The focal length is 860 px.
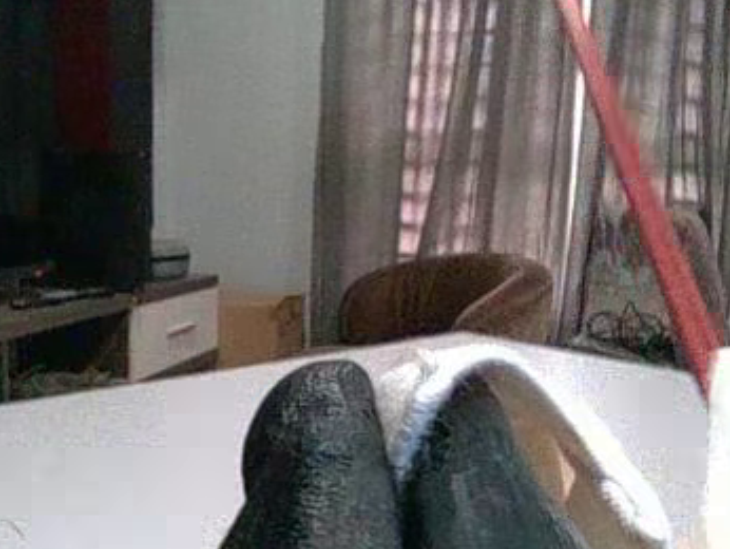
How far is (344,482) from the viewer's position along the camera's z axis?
0.068m

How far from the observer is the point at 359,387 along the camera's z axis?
85 millimetres

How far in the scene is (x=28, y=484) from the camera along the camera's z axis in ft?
1.811

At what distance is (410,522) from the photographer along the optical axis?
70mm

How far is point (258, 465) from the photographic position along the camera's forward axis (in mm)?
80
